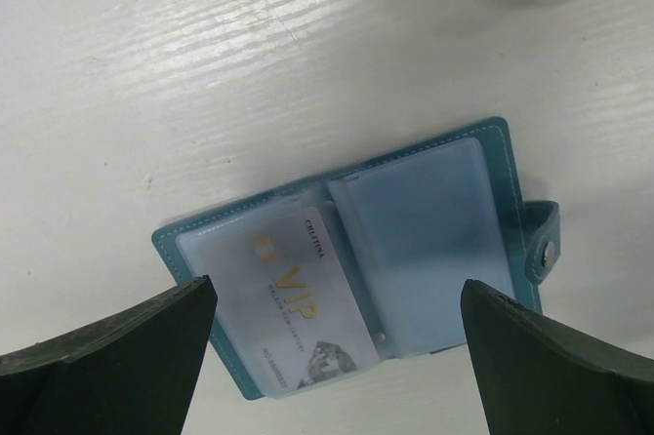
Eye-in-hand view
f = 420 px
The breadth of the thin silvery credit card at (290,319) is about 6.2 cm.
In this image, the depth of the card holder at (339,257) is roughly 18.4 cm.
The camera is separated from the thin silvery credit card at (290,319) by 19.4 cm.
